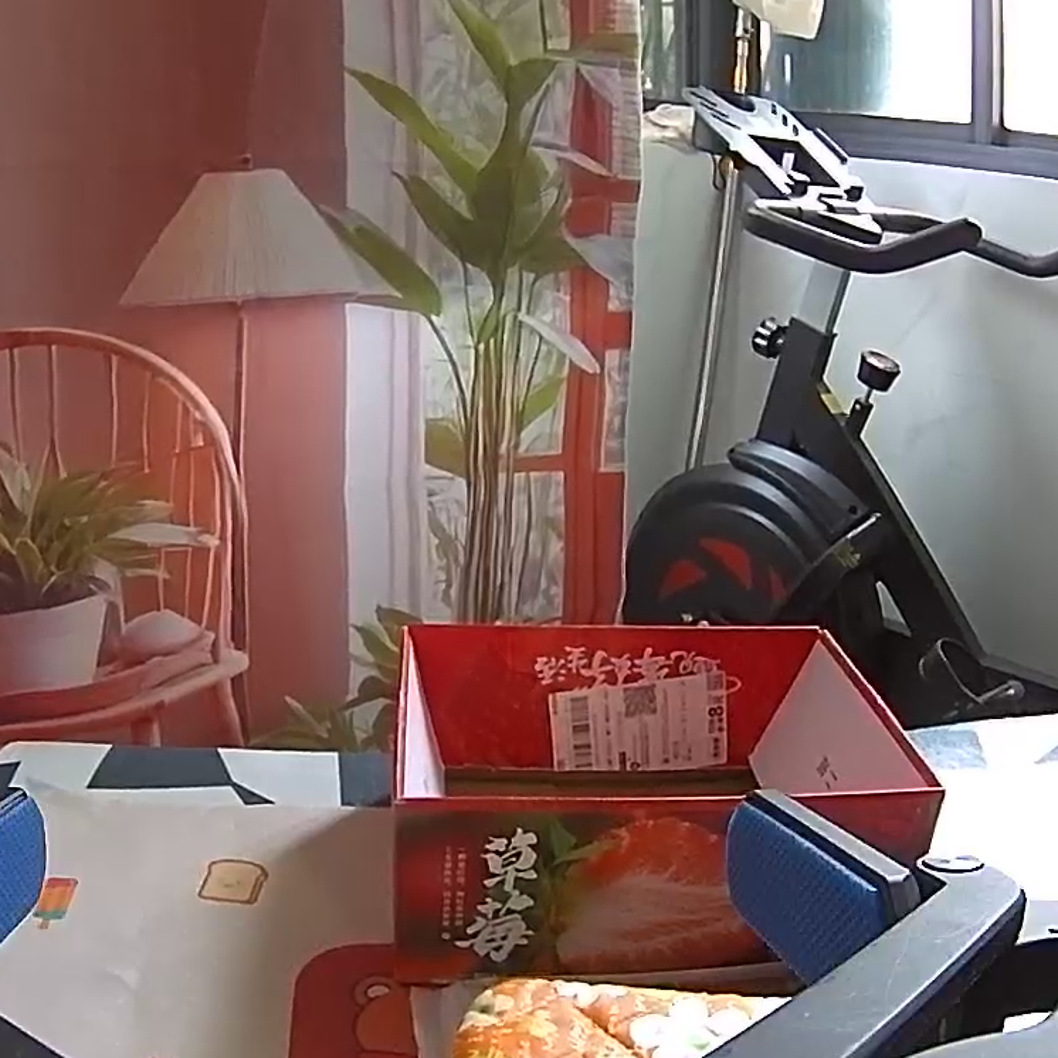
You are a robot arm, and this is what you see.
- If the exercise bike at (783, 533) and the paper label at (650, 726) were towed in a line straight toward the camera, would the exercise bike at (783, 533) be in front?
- no
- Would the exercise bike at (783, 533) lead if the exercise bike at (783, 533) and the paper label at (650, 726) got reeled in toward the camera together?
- no
